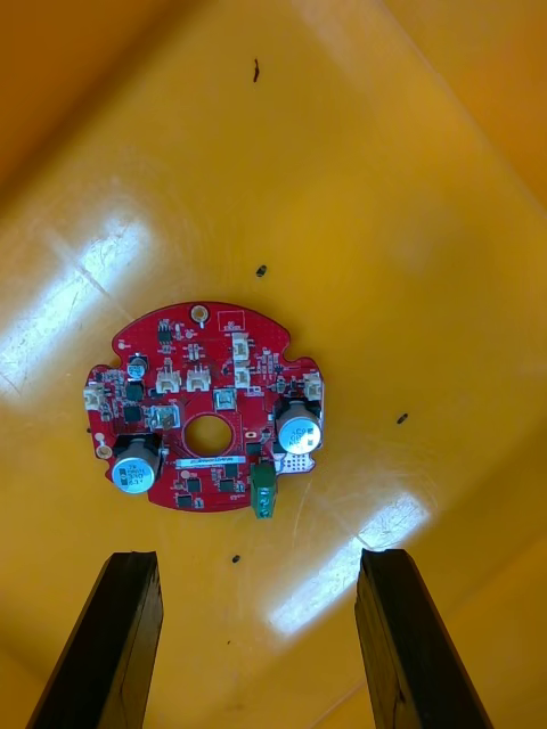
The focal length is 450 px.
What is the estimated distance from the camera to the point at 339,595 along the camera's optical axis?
20.3 centimetres

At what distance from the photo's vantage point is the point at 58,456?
18.3 centimetres

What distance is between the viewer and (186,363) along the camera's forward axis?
16.7 centimetres

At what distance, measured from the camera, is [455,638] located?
7.94 inches

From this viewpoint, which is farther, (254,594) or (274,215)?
(254,594)

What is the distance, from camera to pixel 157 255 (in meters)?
0.171

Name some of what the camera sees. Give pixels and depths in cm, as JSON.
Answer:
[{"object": "board", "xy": [206, 415], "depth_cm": 17.4}]

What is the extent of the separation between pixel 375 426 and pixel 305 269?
7.2 cm

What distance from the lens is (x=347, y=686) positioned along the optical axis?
21.3cm

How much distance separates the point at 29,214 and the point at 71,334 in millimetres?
47

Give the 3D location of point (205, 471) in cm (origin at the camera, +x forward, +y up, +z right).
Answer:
(18.3, -4.8, -2.3)

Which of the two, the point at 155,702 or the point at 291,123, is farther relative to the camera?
the point at 155,702

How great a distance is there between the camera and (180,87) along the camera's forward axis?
0.161 meters

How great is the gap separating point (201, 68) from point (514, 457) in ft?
0.664

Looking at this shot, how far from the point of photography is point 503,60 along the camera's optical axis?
144 mm

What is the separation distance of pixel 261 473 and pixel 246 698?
122 mm

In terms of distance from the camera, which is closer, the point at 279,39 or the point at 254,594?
the point at 279,39

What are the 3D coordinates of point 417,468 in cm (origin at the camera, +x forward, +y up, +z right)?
(19.4, -5.0, 6.7)
